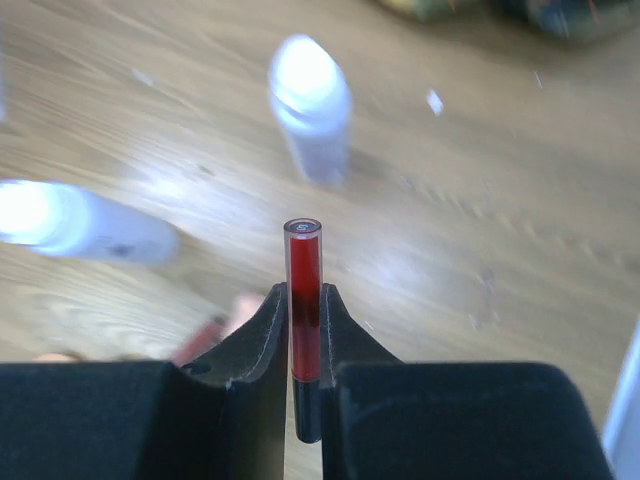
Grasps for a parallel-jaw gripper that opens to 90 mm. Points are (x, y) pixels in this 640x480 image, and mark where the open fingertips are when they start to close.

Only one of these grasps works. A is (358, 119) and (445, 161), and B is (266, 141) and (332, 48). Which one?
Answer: B

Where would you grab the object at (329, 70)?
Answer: [[280, 154], [345, 52]]

